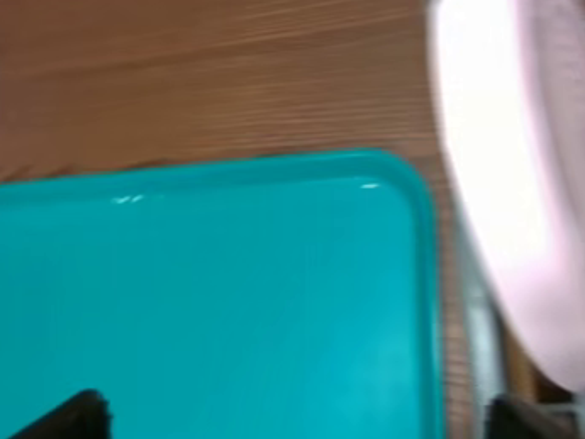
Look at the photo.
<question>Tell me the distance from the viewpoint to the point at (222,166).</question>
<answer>Approximately 39.4 centimetres.</answer>
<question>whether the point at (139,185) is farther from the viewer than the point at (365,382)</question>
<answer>Yes.</answer>
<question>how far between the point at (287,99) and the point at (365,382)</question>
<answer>Approximately 20.8 centimetres.</answer>
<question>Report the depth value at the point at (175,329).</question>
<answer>Approximately 38.8 centimetres.</answer>
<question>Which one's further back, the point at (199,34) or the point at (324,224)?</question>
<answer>The point at (199,34).</answer>
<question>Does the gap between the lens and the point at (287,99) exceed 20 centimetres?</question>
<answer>Yes.</answer>
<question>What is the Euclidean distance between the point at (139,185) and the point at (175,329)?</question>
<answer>Approximately 11.4 centimetres.</answer>
